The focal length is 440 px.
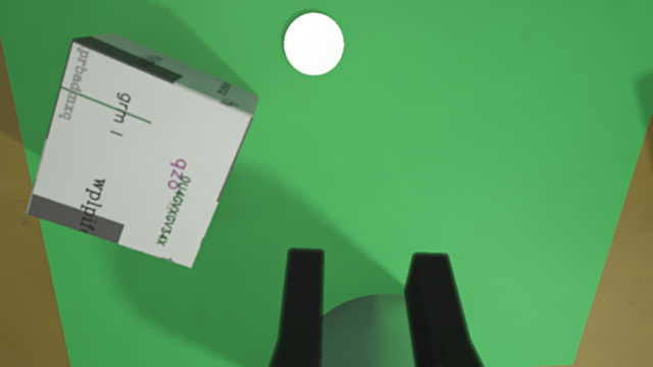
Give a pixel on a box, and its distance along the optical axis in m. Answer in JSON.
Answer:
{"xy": [139, 148], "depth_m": 0.151}

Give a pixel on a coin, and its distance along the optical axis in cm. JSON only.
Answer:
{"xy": [313, 44], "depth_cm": 17.9}

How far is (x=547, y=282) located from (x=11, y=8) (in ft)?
0.907

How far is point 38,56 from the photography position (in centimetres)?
17.3

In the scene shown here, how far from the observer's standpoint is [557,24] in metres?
0.187

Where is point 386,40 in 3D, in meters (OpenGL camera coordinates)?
(0.025, 0.060, -0.183)

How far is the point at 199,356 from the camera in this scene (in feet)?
0.765

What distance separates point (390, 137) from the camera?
199mm

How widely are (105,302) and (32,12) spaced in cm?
13.3

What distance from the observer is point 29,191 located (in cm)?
19.3

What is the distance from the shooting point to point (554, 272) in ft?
0.771

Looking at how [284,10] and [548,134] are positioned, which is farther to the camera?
[548,134]

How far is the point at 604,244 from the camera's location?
0.759ft

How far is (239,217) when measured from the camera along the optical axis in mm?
206

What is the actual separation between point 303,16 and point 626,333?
0.838ft

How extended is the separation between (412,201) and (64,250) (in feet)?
0.541

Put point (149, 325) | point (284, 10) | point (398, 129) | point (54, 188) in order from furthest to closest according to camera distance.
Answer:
point (149, 325) → point (398, 129) → point (284, 10) → point (54, 188)

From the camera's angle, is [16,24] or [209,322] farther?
[209,322]

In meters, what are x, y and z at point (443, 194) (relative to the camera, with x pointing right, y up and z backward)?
(0.056, -0.005, -0.212)
